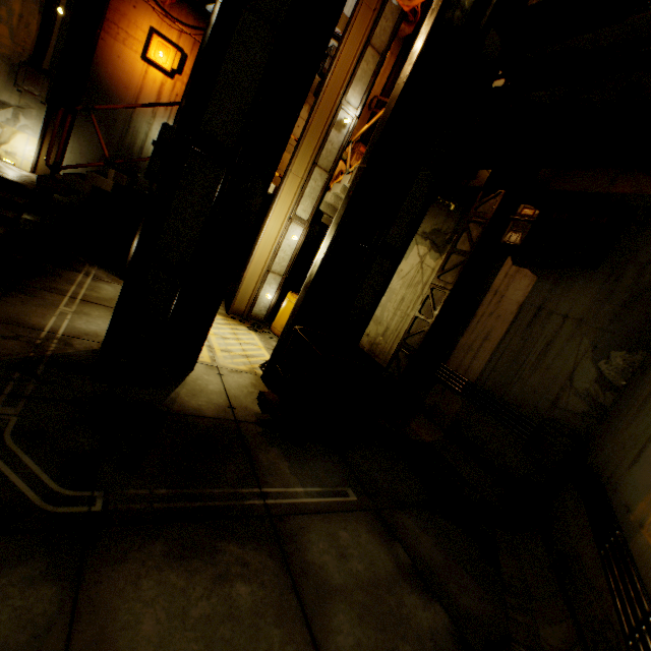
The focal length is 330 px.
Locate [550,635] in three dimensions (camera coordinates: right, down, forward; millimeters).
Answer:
(2185, 3003, 3156)

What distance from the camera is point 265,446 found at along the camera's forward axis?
13.7ft

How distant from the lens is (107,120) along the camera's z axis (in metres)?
8.24

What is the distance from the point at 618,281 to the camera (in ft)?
15.9

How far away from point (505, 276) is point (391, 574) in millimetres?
5387

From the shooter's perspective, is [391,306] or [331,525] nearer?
[331,525]

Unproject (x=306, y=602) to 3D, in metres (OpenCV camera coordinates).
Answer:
(-0.15, 2.19, 2.57)

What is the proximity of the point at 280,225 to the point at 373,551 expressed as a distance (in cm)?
736

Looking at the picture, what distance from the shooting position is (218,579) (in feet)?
7.98

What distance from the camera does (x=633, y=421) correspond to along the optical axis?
3.88 m

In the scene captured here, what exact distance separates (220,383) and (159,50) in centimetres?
858

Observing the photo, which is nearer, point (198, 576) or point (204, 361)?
point (198, 576)

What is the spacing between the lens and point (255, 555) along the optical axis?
8.99 ft

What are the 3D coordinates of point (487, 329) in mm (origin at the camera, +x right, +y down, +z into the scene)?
(3127, 69, 6273)

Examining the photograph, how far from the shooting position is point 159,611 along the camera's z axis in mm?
2092

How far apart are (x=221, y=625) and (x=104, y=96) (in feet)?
35.4

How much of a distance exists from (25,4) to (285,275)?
7.90 metres

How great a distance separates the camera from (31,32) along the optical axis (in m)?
7.14

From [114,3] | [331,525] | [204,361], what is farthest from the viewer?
[114,3]

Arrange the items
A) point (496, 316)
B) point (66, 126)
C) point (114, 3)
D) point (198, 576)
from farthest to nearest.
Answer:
point (114, 3), point (66, 126), point (496, 316), point (198, 576)

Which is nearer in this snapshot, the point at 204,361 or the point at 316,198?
the point at 204,361

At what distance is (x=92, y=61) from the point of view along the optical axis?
7680mm

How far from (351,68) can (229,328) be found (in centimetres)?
677
